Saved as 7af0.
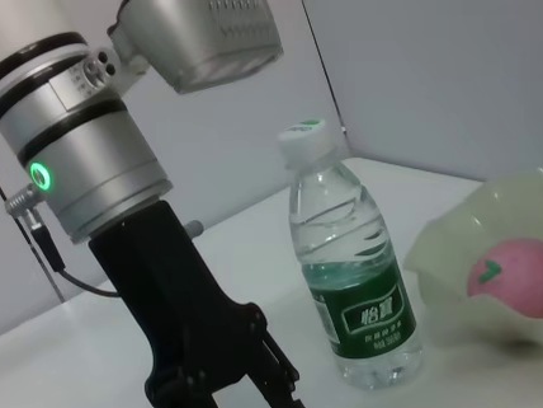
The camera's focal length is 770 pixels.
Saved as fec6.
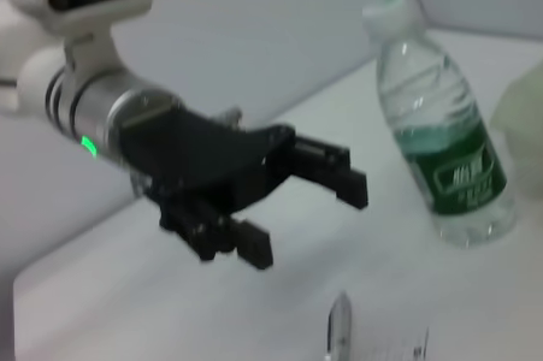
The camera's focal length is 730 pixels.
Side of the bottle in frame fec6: right.
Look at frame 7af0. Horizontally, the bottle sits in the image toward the right.
